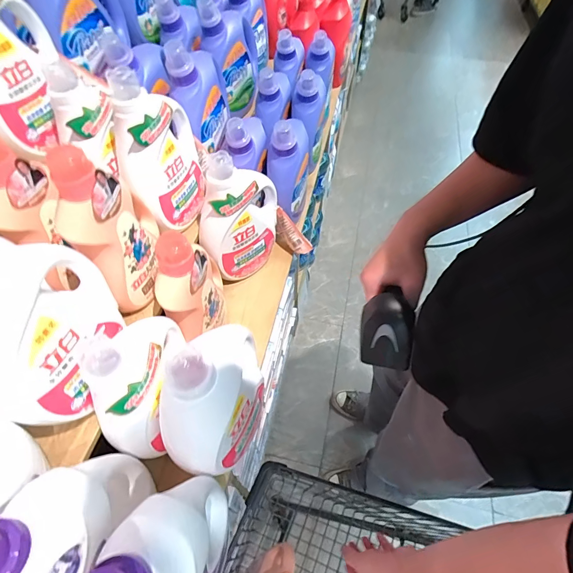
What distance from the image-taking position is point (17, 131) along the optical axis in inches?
25.33

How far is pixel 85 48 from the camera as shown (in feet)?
2.521

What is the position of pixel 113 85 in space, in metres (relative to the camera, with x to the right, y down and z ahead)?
(-0.281, -0.326, 0.569)

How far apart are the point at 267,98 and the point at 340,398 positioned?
3.737ft

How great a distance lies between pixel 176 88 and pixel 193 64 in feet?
0.204

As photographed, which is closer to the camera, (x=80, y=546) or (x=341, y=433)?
(x=80, y=546)

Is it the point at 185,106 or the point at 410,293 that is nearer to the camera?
the point at 410,293

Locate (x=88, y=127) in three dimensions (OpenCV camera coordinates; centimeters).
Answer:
(-36.2, -29.1, 64.0)

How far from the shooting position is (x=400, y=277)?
0.482m

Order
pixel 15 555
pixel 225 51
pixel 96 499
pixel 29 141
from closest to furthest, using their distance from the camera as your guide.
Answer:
pixel 15 555 → pixel 96 499 → pixel 29 141 → pixel 225 51

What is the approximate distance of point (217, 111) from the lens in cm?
83.9

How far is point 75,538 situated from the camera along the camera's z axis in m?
0.380

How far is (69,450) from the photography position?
0.550 metres

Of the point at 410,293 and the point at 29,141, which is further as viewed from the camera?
the point at 29,141

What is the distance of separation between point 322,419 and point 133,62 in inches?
54.19

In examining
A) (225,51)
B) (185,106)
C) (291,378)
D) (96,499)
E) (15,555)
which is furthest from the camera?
(291,378)

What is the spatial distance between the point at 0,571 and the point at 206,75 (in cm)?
89.4

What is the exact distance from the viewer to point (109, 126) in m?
0.666

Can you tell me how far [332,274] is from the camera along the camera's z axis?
1.947 metres

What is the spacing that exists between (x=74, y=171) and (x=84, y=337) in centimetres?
22.6

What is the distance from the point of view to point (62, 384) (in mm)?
472

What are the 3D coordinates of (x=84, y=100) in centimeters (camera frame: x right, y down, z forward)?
(-35.7, -32.9, 61.8)

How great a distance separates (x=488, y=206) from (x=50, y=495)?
25.56 inches
